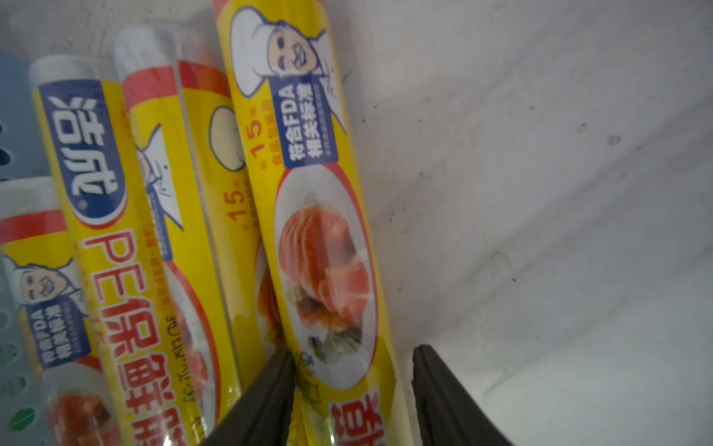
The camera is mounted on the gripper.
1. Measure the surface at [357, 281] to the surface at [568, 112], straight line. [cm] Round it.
10 centimeters.
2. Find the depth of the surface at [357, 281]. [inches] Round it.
3 inches.
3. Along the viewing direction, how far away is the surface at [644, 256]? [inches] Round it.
4 inches.
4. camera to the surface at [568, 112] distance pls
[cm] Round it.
10 centimeters.
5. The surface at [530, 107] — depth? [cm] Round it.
10 centimeters.
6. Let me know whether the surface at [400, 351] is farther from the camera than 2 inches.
Yes.
